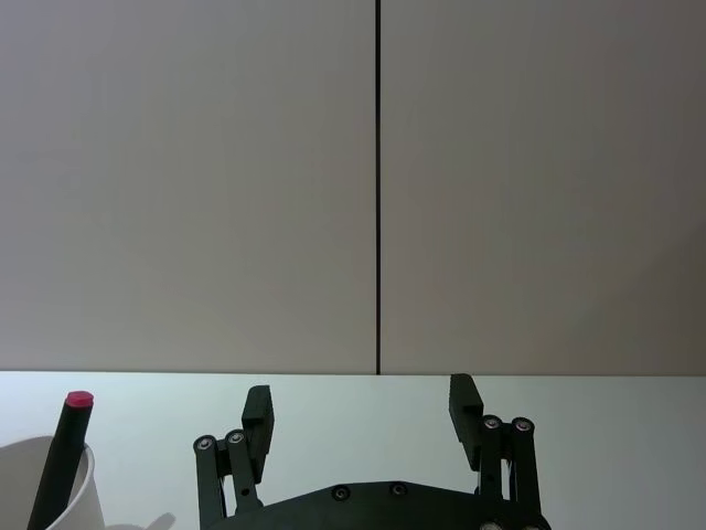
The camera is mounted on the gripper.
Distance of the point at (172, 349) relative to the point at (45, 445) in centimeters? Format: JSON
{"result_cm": 21.6}
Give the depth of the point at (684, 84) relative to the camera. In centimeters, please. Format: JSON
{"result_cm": 34.6}
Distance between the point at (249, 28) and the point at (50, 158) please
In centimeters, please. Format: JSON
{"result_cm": 22.5}
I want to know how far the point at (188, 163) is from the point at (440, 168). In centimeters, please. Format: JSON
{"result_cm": 23.0}
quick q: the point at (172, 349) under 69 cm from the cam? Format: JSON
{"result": true}
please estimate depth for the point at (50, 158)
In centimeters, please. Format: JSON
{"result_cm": 40.1}
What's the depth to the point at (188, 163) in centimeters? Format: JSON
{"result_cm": 39.8}
